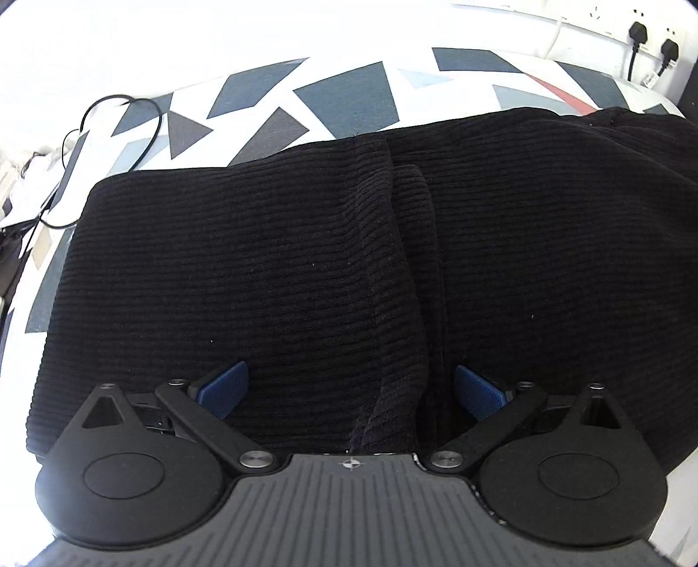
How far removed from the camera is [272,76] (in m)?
0.278

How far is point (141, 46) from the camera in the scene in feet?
0.978

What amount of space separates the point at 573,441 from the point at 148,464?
0.309 feet

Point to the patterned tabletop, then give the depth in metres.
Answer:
[349,96], 0.237 metres

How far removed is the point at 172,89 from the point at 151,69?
76mm

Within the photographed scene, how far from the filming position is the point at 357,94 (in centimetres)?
23.8

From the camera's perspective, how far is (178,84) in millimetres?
339

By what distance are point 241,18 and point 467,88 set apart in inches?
12.03

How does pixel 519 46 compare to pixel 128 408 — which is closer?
pixel 128 408

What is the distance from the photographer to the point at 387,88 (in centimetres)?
23.7

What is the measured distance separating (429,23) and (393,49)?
10.0cm

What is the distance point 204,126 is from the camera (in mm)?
251

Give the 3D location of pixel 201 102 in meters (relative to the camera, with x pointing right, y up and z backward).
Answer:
(-0.158, 0.194, -0.277)

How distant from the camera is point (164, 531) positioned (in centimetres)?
3.5

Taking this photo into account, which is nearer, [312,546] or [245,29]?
[312,546]

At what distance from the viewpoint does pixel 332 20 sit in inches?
12.04

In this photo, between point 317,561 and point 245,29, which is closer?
point 317,561

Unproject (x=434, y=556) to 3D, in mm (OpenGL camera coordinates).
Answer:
(13, -41, -35)
